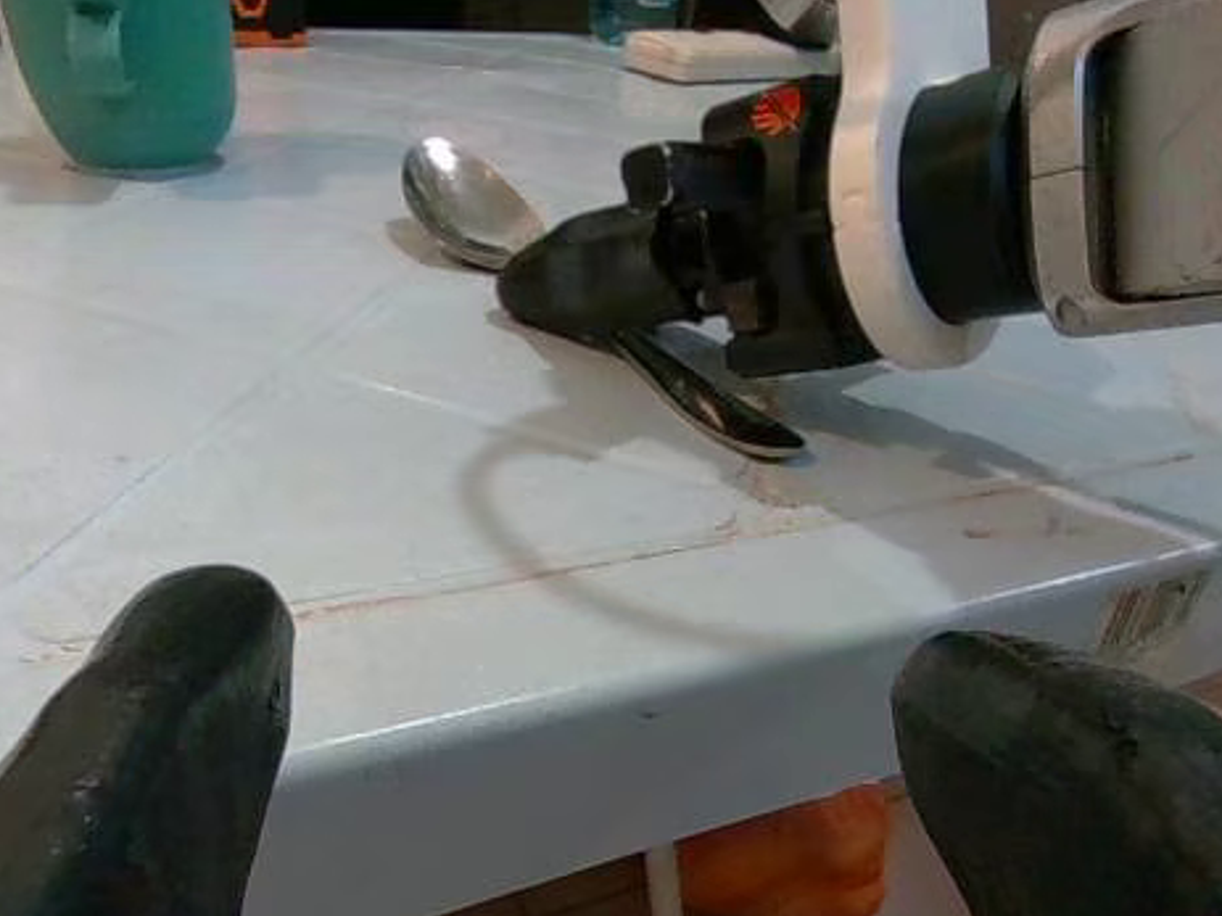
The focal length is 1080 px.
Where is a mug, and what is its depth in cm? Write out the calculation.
Position in the image: (109, 56)
Endpoints: (14, 60), (233, 60)
Apparent size = 233 - 14 = 219 px
Real size ~ 7.3 cm
Distance = focal length * real size / apparent size = 1080 * 7.3 / 219 = 36.0 cm
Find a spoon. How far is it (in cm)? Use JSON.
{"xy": [463, 196], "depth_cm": 32.4}
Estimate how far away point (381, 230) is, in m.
0.358
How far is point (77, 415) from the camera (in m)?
0.227
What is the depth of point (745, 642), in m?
0.181
